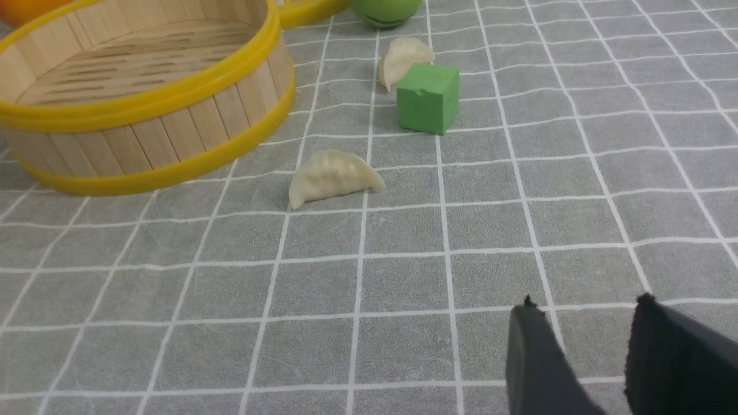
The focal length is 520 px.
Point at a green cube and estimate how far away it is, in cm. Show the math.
Position in the image: (429, 84)
Endpoints: (424, 131), (430, 65)
Apparent size = √((430 − 424)² + (131 − 65)²) = 66 px
Real size ≈ 4.7 cm
Distance = focal length × real size / apparent size = 520 × 4.7 / 66 = 37.0 cm
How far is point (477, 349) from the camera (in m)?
0.244
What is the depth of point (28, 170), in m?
0.373
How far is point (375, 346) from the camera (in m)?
0.251
